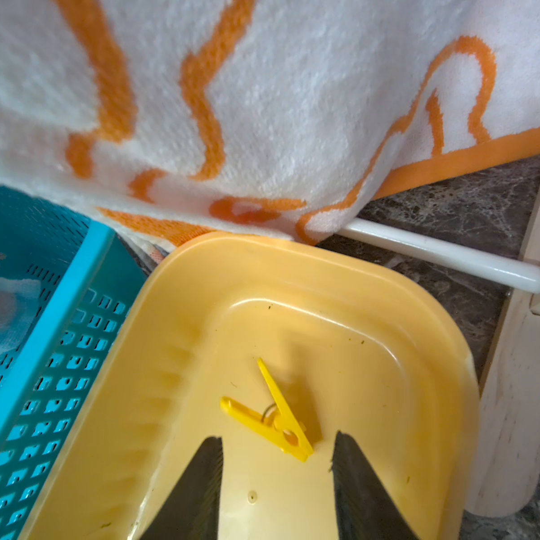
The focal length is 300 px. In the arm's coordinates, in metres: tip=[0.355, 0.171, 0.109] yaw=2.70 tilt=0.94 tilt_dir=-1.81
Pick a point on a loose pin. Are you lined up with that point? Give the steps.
Loose pin: at (282, 421)
Spot straight below the gripper: (315, 443)
Error right in the image ≈ -0.018 m
Error up in the image ≈ 0.010 m
Image right, in the arm's axes = (cos(yaw), sin(yaw)) = (cos(2.70), sin(2.70)) = (-0.904, 0.427)
Image up, in the arm's axes = (-sin(yaw), cos(yaw)) = (-0.427, -0.904)
Move = error right * image right + error up * image up = -0.018 * (-0.904, 0.427) + 0.010 * (-0.427, -0.904) = (0.012, -0.017) m
Goal = tip + move = (0.355, 0.171) + (0.012, -0.017) = (0.367, 0.154) m
Distance to move = sqrt(0.012^2 + (-0.017)^2) = 0.021 m
Lined up (within 0.02 m)? 0.021 >= 0.02, so no
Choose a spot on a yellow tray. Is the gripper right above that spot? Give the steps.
Yellow tray: at (311, 255)
Spot straight below the gripper: (315, 443)
Error right in the image ≈ 0.011 m
Error up in the image ≈ 0.078 m
Image right, in the arm's axes = (cos(yaw), sin(yaw)) = (cos(2.70), sin(2.70)) = (-0.904, 0.427)
Image up, in the arm's axes = (-sin(yaw), cos(yaw)) = (-0.427, -0.904)
Move = error right * image right + error up * image up = 0.011 * (-0.904, 0.427) + 0.078 * (-0.427, -0.904) = (-0.043, -0.066) m
Goal = tip + move = (0.355, 0.171) + (-0.043, -0.066) = (0.312, 0.105) m
Distance to move = sqrt((-0.043)^2 + (-0.066)^2) = 0.079 m
Lined up (within 0.02 m)? 0.079 >= 0.02, so no
